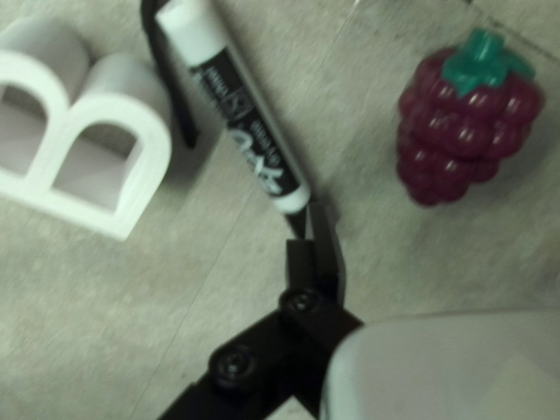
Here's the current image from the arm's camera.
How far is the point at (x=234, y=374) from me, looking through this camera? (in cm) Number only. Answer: 9.4
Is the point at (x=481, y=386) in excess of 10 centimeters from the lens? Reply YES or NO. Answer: NO.
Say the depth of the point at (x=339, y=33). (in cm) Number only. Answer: 17.2
